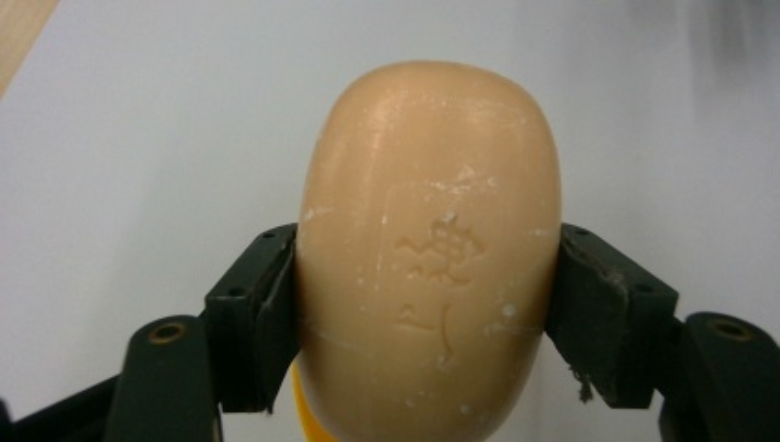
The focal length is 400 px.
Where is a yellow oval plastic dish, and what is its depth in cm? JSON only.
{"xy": [425, 244], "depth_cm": 7.4}
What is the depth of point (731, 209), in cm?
19.5
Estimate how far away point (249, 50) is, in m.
0.254
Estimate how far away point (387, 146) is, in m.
0.075
